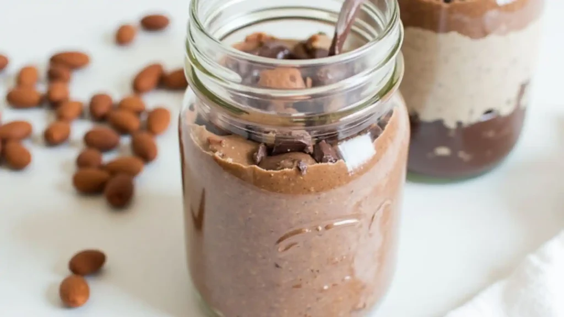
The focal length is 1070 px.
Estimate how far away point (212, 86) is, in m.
0.379
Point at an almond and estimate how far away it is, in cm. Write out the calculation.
Position in the image: (125, 165)
Edge pixels: (103, 167), (142, 164)
Apparent span = √((142 - 103)² + (167 - 164)²) = 39 px
Actual span ≈ 1.8 cm
Distance = focal length × actual span / apparent span = 1070 × 1.8 / 39 = 49.4 cm
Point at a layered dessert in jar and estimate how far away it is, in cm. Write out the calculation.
Position in the image: (292, 196)
Edge pixels: (292, 316), (294, 41)
Apparent span = √((294 - 292)² + (316 - 41)²) = 275 px
Actual span ≈ 9.9 cm
Distance = focal length × actual span / apparent span = 1070 × 9.9 / 275 = 38.5 cm
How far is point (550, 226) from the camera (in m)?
0.464
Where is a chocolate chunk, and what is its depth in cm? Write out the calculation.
Position in the image: (292, 142)
Edge pixels: (274, 145), (311, 140)
Apparent span = √((311 - 274)² + (145 - 140)²) = 37 px
Actual span ≈ 1.3 cm
Distance = focal length × actual span / apparent span = 1070 × 1.3 / 37 = 37.6 cm
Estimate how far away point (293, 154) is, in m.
0.372
